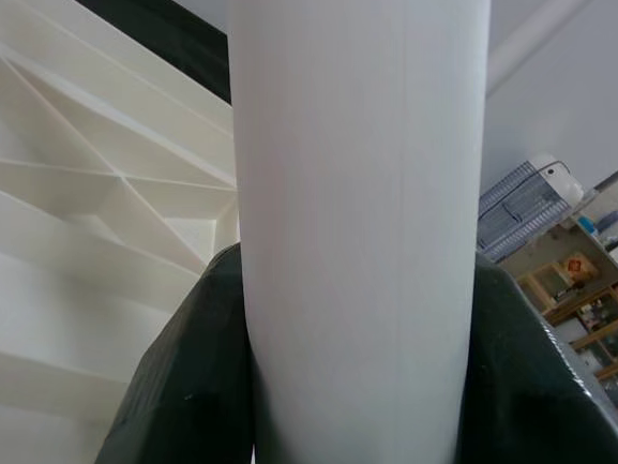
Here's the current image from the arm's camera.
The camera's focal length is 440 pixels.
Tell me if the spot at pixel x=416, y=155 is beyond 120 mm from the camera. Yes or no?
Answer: No.
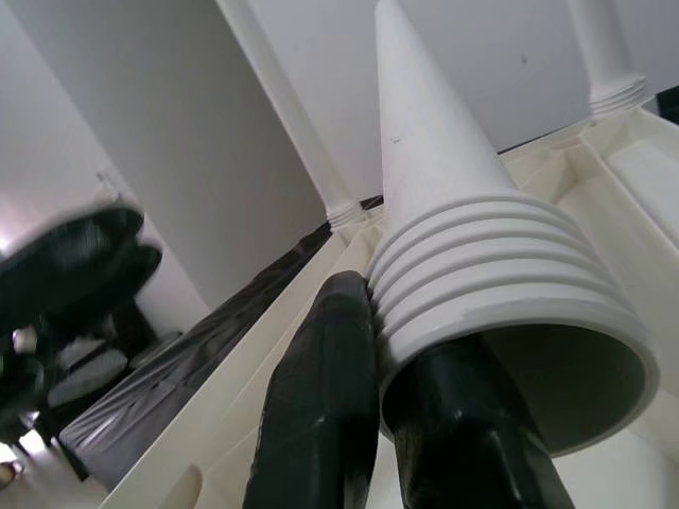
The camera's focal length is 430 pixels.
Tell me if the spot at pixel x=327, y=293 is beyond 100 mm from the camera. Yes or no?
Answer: No.
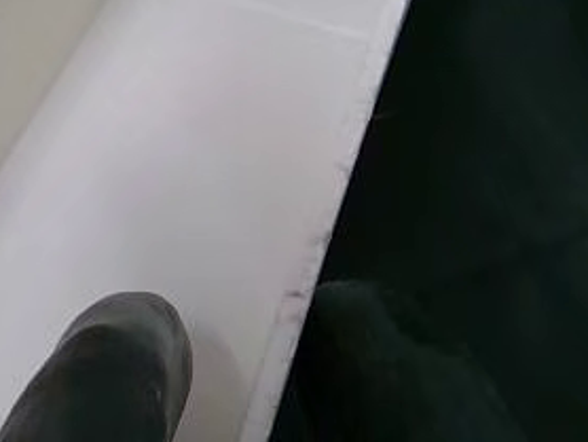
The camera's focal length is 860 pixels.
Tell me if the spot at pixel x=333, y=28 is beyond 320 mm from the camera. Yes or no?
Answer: No.
